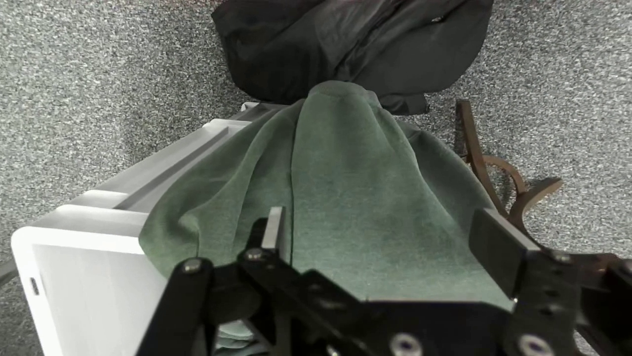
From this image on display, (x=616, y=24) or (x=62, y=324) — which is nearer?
(x=62, y=324)

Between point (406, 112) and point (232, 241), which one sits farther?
point (406, 112)

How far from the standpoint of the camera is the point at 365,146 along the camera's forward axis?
0.318 m

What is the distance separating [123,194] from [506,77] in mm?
936

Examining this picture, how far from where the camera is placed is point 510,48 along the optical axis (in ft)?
2.836

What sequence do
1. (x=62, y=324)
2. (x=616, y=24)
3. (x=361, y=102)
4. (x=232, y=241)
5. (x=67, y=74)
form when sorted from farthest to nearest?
(x=67, y=74)
(x=616, y=24)
(x=361, y=102)
(x=62, y=324)
(x=232, y=241)

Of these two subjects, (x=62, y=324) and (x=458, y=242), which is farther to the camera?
(x=62, y=324)

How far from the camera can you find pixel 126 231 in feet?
0.882

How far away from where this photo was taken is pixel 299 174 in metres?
0.272

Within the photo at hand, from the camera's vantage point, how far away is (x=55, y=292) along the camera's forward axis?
0.967ft

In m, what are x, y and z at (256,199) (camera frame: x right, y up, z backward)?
(-0.043, -0.017, -0.264)

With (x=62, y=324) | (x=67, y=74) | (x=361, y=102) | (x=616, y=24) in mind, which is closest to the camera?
(x=62, y=324)

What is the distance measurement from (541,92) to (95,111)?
1.245m

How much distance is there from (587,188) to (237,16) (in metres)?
1.073

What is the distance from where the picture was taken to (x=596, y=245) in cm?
104.3

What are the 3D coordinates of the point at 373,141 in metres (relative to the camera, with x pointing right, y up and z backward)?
(0.060, 0.035, -0.328)

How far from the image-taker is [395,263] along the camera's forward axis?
23.6 cm

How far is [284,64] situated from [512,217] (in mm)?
647

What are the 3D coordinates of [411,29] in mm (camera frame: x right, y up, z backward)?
(209, 308, -705)

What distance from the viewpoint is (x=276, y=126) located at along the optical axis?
0.346 meters

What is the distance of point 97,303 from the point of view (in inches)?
13.81

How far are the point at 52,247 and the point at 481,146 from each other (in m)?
0.979

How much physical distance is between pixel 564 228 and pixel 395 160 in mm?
1010
